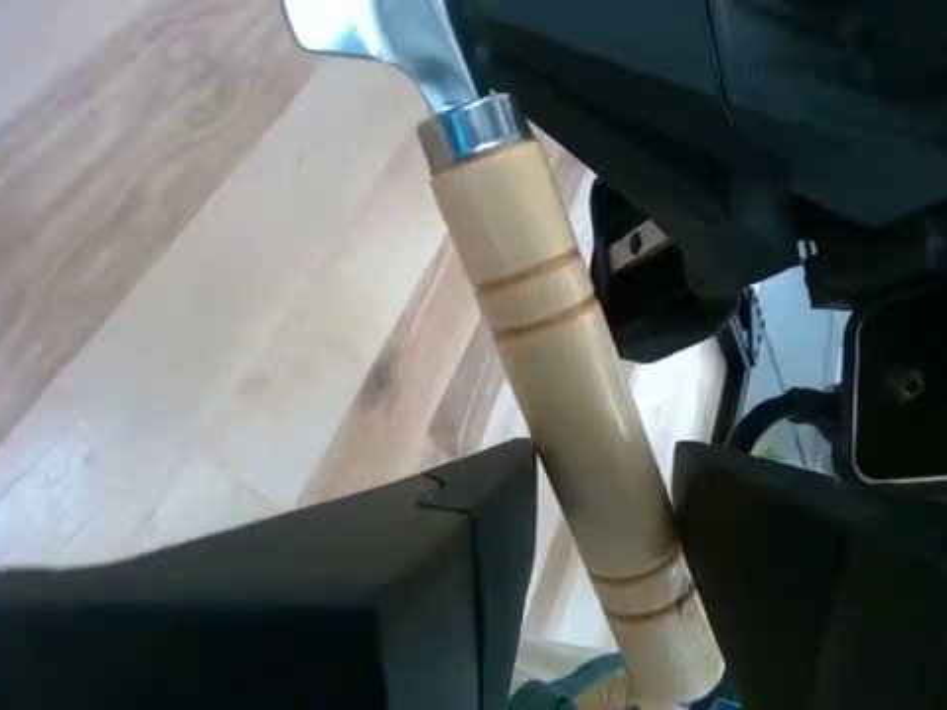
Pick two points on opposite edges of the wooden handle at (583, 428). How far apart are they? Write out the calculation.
Real size ≈ 1.6 cm
Edges: (538, 446), (635, 408)
Size in pixels = sqrt((635 - 538)^2 + (446 - 408)^2) = 104 px
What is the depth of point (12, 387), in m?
0.159
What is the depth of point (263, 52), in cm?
21.6
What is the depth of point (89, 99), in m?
0.172
